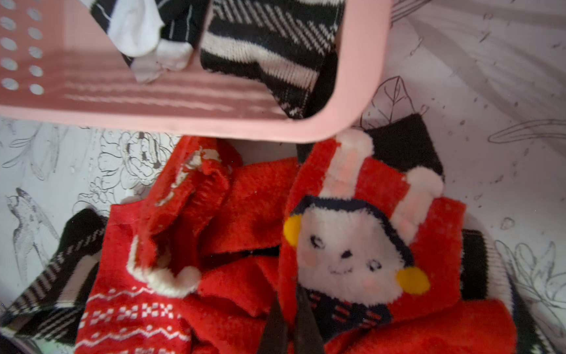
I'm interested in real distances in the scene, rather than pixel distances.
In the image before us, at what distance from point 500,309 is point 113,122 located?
0.585 feet

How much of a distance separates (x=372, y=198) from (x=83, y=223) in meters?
0.26

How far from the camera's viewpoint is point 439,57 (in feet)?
0.39

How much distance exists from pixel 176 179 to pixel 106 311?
0.377 feet

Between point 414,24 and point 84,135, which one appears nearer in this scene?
point 414,24

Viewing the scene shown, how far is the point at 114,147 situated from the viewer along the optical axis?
207 millimetres

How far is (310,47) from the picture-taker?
119 mm

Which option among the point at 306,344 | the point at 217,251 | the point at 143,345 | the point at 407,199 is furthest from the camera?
the point at 143,345

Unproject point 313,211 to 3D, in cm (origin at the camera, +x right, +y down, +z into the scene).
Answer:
(1.2, 1.2, 8.5)

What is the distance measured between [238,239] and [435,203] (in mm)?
89

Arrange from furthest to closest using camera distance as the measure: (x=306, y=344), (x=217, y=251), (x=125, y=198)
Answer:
1. (x=125, y=198)
2. (x=217, y=251)
3. (x=306, y=344)

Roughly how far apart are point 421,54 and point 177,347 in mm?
215

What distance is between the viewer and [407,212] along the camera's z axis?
9.0cm

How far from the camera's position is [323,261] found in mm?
85

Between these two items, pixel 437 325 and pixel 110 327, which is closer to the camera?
pixel 437 325

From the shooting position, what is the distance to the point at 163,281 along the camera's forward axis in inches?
3.78

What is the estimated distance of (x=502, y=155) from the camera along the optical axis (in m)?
0.11

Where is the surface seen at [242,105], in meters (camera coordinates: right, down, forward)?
(-0.028, -0.047, 0.156)

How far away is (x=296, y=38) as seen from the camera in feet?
0.40

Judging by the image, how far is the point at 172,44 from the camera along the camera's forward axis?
16.2cm

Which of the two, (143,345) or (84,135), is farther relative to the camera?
(84,135)

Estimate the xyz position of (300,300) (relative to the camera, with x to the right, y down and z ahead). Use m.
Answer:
(0.006, 0.043, 0.083)

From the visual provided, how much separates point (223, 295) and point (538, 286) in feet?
0.53
